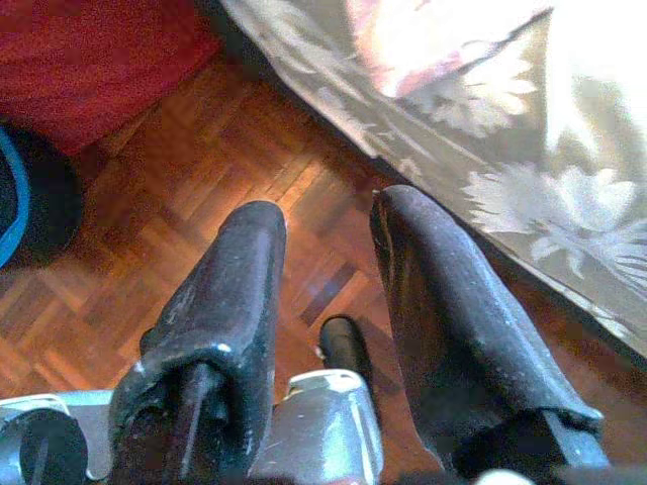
distance camera the spot at (94, 31)
Answer in a sentence.
I'd say 53.5 cm.
Guess how far the spot at (40, 83) is from the lens. Tell me briefly.
Looks like 55.1 cm.
nearer the camera? the spot at (98, 137) or the spot at (626, 32)
Tell me briefly.
Going with the spot at (626, 32).
How far does the camera sit from the spot at (202, 172)? Tell me briefly.
70.3 cm.
distance camera the spot at (27, 45)
Tell me briefly.
Close to 50.1 cm.
How far back from the lens is the spot at (283, 121)? Answer in a sentence.
Its depth is about 69.2 cm.
